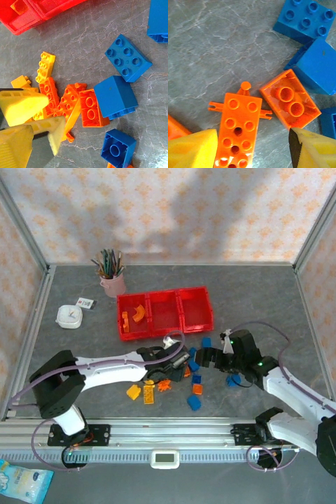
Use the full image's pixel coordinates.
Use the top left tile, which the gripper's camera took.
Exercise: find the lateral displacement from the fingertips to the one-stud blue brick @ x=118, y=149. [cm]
1.4 cm to the right
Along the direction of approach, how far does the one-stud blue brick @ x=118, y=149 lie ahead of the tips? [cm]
4.6 cm
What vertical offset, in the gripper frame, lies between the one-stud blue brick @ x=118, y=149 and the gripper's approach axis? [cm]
7.6 cm down
